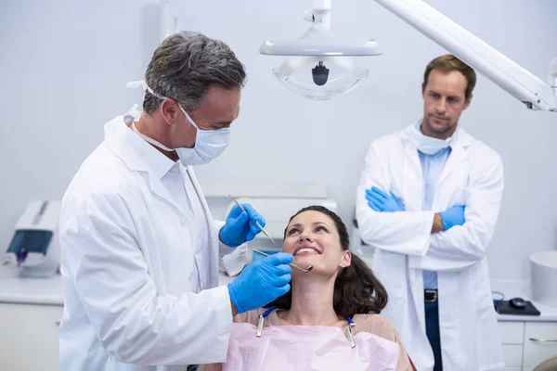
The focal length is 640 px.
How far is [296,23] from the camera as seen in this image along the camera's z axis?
2.80 m

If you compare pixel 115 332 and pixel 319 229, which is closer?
pixel 115 332

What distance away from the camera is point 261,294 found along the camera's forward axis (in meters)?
1.42

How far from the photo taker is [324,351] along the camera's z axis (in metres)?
1.75

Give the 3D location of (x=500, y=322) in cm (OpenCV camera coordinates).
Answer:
(90, 56, 258)

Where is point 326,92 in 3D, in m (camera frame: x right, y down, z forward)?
(0.11, -0.21, 1.41)

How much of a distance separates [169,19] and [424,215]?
1378 mm

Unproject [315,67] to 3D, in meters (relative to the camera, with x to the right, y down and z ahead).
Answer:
(0.08, -0.25, 1.35)

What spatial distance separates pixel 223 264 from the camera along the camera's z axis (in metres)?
1.99

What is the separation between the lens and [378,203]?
231 centimetres

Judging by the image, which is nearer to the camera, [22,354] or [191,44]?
[191,44]

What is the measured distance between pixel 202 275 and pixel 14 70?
1840 mm

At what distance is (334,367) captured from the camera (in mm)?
1700

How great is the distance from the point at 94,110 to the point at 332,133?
3.65 feet

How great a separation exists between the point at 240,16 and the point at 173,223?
1555 mm

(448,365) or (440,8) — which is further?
(440,8)

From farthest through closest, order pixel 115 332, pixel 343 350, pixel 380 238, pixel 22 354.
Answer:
pixel 22 354
pixel 380 238
pixel 343 350
pixel 115 332

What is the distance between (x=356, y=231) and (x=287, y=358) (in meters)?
1.09

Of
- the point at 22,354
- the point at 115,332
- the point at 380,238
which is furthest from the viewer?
the point at 22,354

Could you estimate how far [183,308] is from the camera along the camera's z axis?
4.50ft

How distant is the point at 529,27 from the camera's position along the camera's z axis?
2.76 meters

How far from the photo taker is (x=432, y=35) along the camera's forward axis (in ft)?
4.05

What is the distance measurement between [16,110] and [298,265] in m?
1.86
